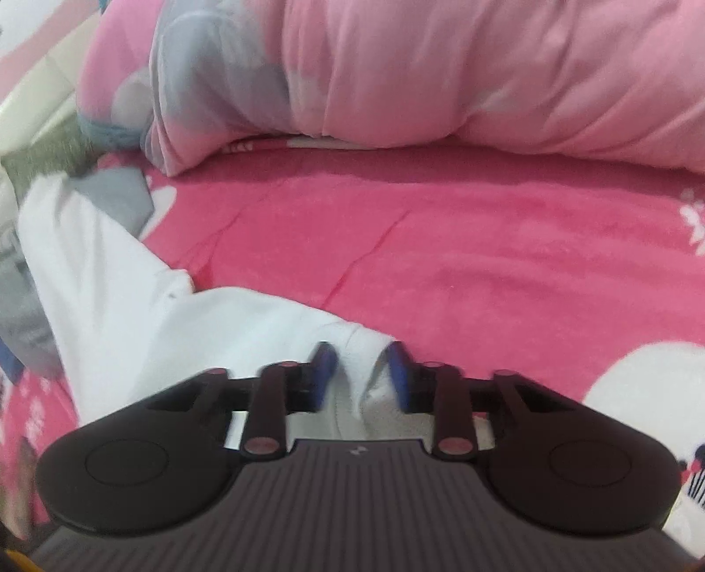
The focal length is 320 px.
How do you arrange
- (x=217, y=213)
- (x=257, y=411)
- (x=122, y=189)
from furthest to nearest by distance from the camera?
(x=122, y=189) > (x=217, y=213) > (x=257, y=411)

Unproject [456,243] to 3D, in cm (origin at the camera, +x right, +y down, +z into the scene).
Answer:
(5.8, -1.6, 18.8)

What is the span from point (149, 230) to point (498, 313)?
37.2 centimetres

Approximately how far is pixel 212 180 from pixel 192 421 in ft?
1.075

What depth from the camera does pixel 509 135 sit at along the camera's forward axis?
0.564ft

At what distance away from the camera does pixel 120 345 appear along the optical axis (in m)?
0.241

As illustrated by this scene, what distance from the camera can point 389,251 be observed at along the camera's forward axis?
202 mm

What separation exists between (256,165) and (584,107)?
29.1cm

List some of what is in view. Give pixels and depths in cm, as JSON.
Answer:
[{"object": "sleeve cuff", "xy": [361, 347], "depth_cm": 13.3}]

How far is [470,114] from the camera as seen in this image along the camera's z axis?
0.548 feet

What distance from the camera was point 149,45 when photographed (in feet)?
0.686

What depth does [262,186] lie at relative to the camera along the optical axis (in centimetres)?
29.1

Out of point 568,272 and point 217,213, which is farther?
point 217,213

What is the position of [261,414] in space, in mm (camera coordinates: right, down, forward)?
(-22, 32, 67)

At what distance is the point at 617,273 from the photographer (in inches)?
5.56

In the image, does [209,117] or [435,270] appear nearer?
[435,270]

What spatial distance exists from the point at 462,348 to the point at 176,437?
0.138 m

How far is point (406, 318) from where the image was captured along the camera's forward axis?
178 mm
